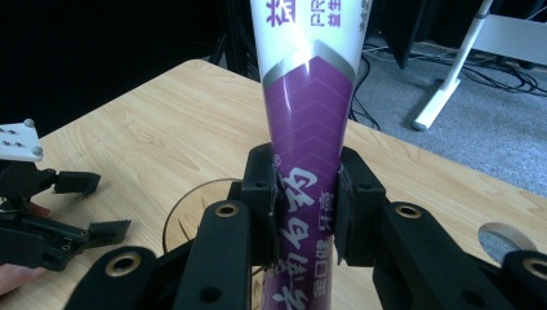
The depth of the surface at (418, 202) is 30.6 centimeters.
The depth of the surface at (412, 79) is 156.6 centimeters.
The depth of the surface at (59, 40) is 96.0 centimeters.
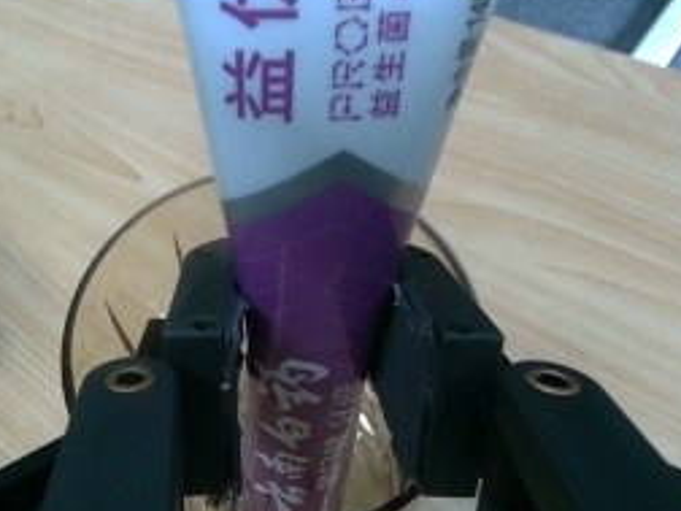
The depth of the surface at (258, 371) is 9.1 centimeters.
The depth of the surface at (20, 160) is 27.0 centimeters.
The depth of the surface at (87, 152) is 27.3 centimeters.
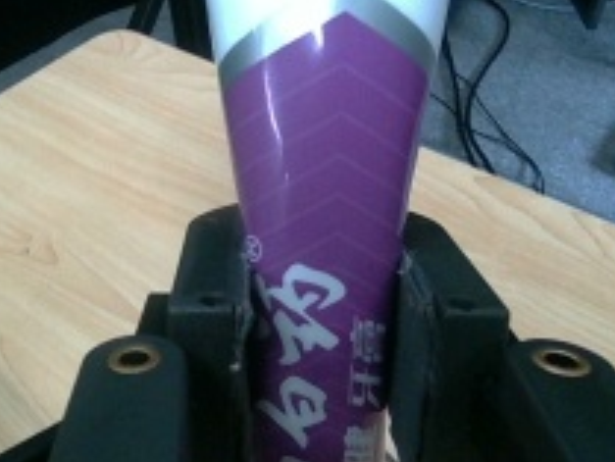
The depth of the surface at (178, 351) is 7.1 centimeters.
The depth of the surface at (27, 339) is 30.5 centimeters.
The depth of the surface at (183, 130) is 41.6 centimeters.
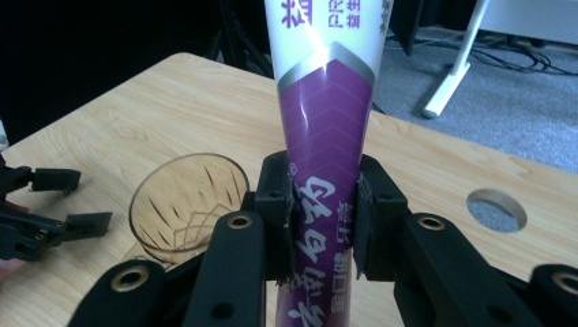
The depth of the surface at (515, 132) is 117.8 centimeters.
The depth of the surface at (166, 42) is 132.2 centimeters.
The depth of the surface at (105, 245) is 28.4 centimeters.
